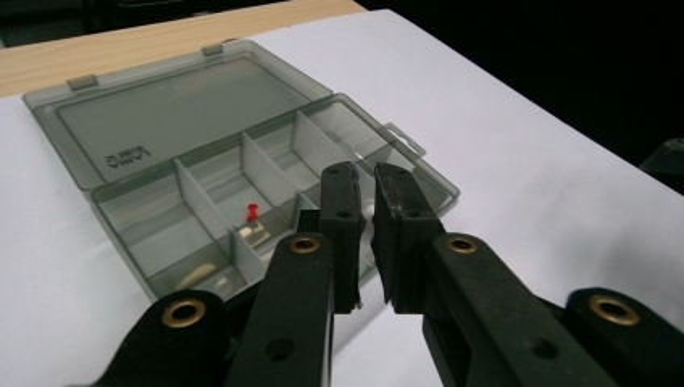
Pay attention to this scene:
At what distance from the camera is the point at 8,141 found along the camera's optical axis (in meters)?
0.24

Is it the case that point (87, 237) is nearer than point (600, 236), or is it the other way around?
point (87, 237)

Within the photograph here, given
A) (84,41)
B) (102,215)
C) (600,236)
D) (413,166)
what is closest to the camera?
(102,215)

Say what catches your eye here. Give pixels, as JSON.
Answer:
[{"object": "red pushpin", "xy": [252, 213]}]

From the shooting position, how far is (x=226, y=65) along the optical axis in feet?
1.11

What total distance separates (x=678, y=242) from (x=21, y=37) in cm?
177.7

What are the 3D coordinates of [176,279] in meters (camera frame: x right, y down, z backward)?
(-0.085, 0.044, -0.179)

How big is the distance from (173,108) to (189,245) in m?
0.13

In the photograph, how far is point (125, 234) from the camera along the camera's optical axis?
0.22 metres

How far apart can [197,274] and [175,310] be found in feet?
0.48

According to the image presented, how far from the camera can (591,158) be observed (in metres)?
0.40

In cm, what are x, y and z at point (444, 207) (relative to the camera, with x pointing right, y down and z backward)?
(7.1, 0.9, -24.4)

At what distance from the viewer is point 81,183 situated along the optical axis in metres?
0.22

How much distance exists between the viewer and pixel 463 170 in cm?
33.3

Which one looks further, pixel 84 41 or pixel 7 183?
pixel 84 41

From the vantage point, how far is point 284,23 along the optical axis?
45.9 cm

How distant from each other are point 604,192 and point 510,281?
0.38 metres

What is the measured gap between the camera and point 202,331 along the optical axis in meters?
0.06
